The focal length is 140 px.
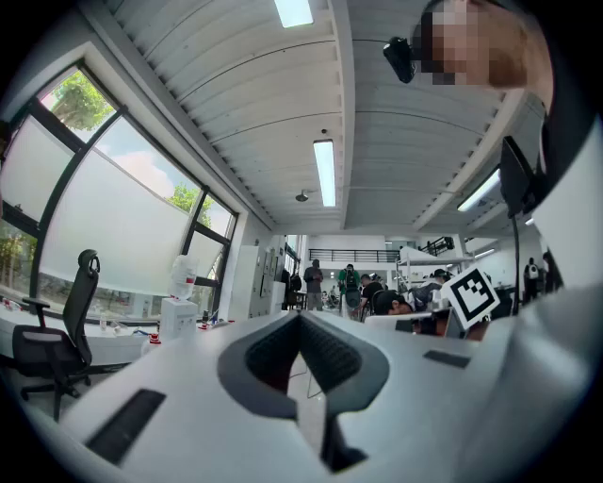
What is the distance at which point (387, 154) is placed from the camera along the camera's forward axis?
4.946 ft

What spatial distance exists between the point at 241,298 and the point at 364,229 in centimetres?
308.2

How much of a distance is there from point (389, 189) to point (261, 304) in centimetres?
310.2

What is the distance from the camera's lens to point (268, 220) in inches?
137.70

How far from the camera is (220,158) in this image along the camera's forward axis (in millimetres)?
1794

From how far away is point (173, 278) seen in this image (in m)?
1.144

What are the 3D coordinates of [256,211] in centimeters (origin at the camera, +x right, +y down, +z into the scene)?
(-93.0, -67.8, 298.4)

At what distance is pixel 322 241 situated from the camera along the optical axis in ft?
17.432

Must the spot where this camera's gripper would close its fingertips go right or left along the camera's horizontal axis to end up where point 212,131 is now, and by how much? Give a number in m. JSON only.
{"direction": "left", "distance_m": 1.120}

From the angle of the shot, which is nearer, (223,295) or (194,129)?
(194,129)

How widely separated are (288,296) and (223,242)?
2.187 meters

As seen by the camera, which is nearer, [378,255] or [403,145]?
[403,145]

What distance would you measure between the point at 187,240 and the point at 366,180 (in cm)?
285.6

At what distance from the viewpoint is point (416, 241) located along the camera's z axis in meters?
5.091

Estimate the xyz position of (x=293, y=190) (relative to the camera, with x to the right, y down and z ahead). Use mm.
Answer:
(-109, -958, 2481)

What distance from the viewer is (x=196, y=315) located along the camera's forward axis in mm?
1260

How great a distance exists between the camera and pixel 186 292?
1.220 metres

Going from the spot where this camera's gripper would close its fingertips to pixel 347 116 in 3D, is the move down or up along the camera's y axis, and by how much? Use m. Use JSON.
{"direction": "up", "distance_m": 1.244}

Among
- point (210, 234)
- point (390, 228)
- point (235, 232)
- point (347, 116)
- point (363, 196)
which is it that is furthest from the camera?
point (390, 228)

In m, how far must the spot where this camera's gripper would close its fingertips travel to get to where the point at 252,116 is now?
1.912

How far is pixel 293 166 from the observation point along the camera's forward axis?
1942 mm

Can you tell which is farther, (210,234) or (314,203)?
(314,203)

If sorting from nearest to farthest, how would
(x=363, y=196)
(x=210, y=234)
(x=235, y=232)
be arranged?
(x=210, y=234) < (x=363, y=196) < (x=235, y=232)

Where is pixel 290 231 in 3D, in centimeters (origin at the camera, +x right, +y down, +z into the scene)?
(-23.7, -30.3, 377.1)

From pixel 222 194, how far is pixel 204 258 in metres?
1.141

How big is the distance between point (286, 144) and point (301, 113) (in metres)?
0.457

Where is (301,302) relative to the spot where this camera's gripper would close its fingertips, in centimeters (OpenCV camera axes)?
(7.0, 184.9, 424.0)
